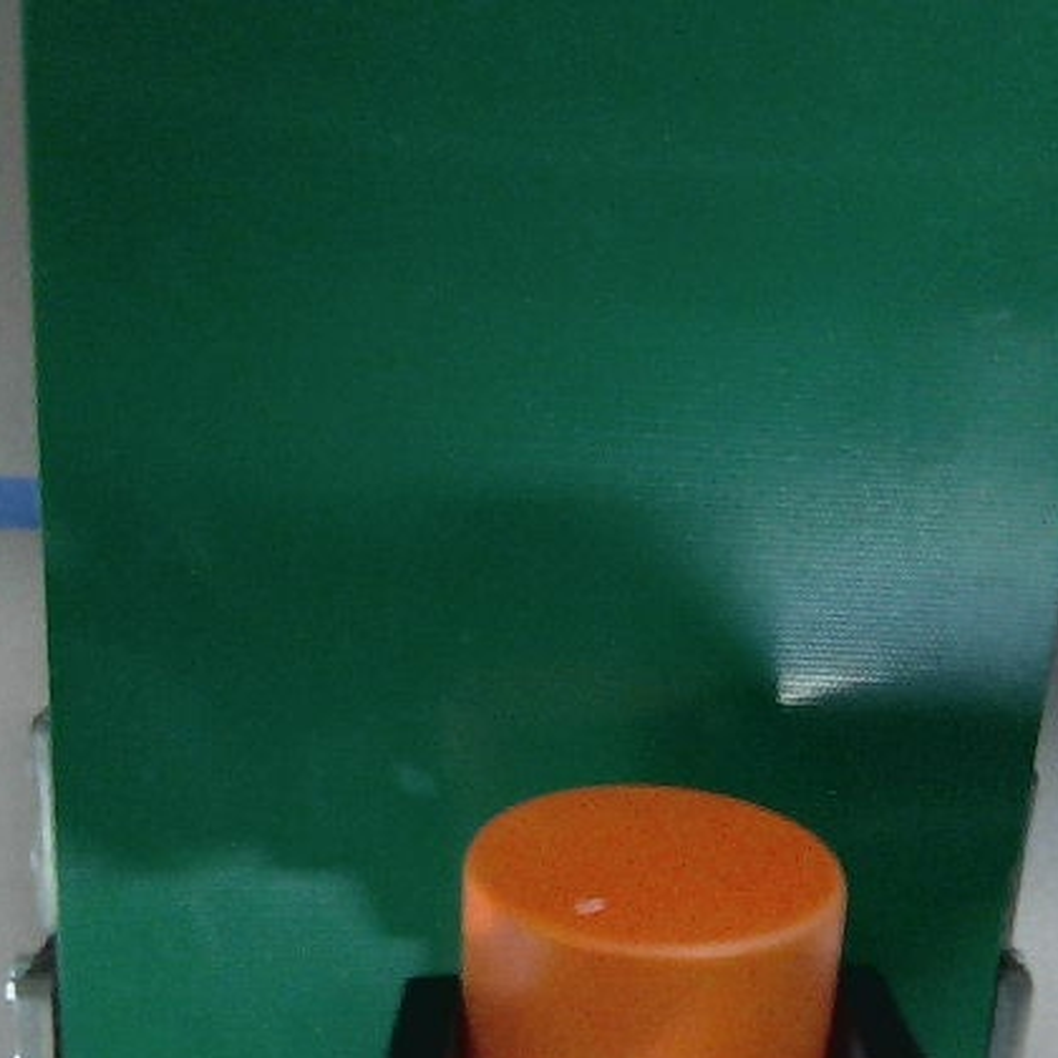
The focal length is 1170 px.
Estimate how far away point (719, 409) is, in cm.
16.7
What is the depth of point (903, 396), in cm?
16.9
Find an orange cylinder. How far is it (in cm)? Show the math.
Pixel: (651, 930)
Edge pixels: (463, 996), (831, 999)
Span in the image = √((831 − 463)² + (999 − 996)²) = 368 px
True span ≈ 4.4 cm
Depth = focal length × true span ÷ span in the image = 1170 × 4.4 ÷ 368 = 14.0 cm
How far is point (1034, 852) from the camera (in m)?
0.271
